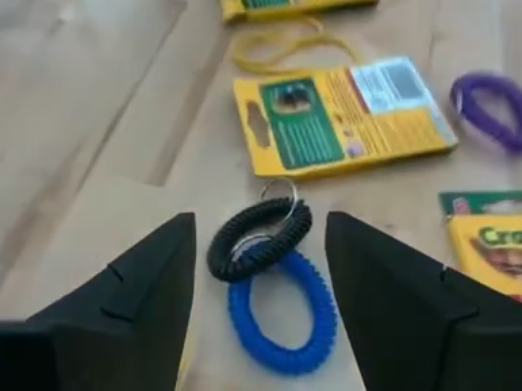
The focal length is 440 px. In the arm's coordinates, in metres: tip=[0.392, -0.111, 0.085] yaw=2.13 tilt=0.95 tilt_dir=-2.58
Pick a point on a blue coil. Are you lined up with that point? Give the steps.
Blue coil: pixel (288, 361)
Where the gripper would land if it went straight down: (250, 320)
Gap right in the picture ≈ 0.015 m
Gap up in the picture ≈ -0.017 m
Picture right, in the arm's axes = (cos(yaw), sin(yaw)) = (cos(2.13), sin(2.13)) = (-0.531, 0.848)
Picture up, in the arm's axes = (-sin(yaw), cos(yaw)) = (-0.848, -0.531)
Move = gap right · picture right + gap up · picture up = 0.015 · (-0.531, 0.848) + (-0.017) · (-0.848, -0.531) = (0.006, 0.022) m
Target = tip + move = (0.392, -0.111) + (0.006, 0.022) = (0.398, -0.089) m
Length of the move = √(0.006² + 0.022²) = 0.023 m
Lined up (within 0.02 m)? 0.023 ≥ 0.02, so no
